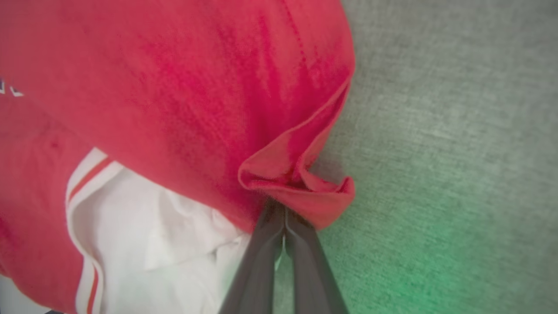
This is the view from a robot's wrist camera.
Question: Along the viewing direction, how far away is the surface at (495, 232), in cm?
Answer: 7.2 centimetres

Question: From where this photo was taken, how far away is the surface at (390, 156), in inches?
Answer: 3.0 inches

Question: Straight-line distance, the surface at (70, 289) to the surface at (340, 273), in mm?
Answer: 141 millimetres

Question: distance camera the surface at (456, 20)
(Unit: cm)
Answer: 6.6 centimetres

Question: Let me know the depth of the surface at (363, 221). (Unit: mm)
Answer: 83 millimetres

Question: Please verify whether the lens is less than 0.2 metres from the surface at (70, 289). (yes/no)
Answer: yes

